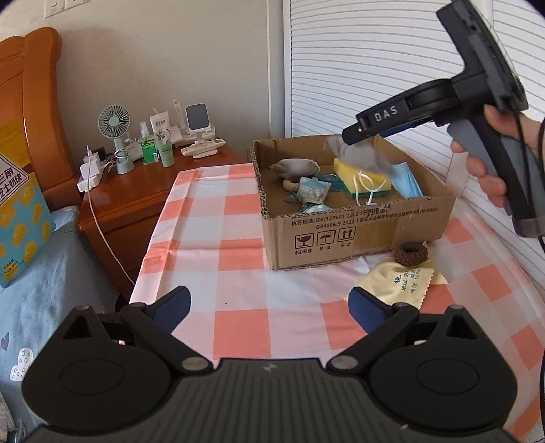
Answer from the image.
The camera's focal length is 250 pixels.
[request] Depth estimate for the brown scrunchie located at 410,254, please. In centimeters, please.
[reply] around 26.1 centimeters
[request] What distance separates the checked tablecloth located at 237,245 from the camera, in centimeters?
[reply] around 32.9 centimeters
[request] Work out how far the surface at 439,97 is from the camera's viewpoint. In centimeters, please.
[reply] around 12.1 centimeters
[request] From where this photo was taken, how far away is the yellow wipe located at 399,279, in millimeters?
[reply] around 236 millimeters
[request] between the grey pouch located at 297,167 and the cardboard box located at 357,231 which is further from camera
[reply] the grey pouch
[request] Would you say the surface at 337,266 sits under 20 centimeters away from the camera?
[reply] no
